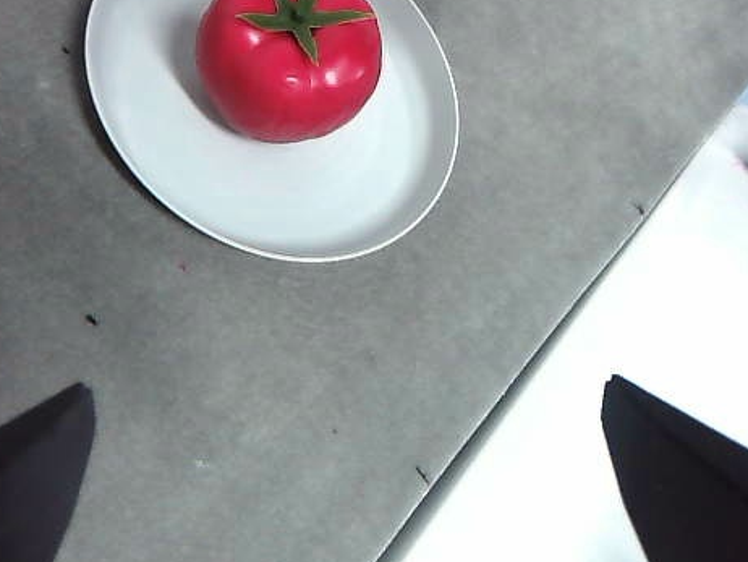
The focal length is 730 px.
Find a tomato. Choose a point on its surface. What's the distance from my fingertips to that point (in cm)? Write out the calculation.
Where the fingertips would meet: pixel (356, 399), depth ~ 12.3 cm
Tomato: pixel (289, 52), depth ~ 30.3 cm
Forward = object depth - fingertip depth = 30.3 - 12.3 = 18.0 cm
Right of the fingertips ~ -2.6 cm
Down from the fingertips ~ -10.0 cm
Total distance = sqrt(forward**2 + right**2 + down**2) = sqrt(18.0**2 + (-2.6)**2 + (-10.0)**2) = 20.8 cm
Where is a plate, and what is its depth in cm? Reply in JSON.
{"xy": [159, 140], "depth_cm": 32.6}
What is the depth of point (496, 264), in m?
0.389
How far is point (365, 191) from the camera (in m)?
0.366
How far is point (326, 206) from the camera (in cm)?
35.4
